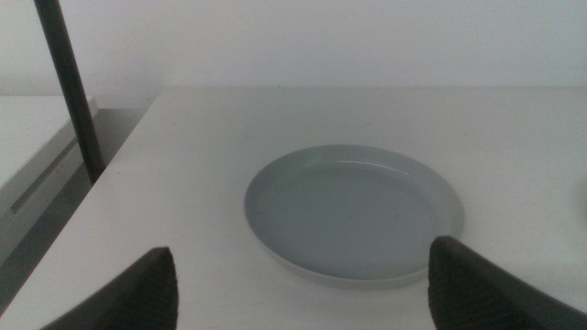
Is the dark upright pole seen at (70, 87) less than 17 centimetres away from the gripper tips or not? True or false?

False.

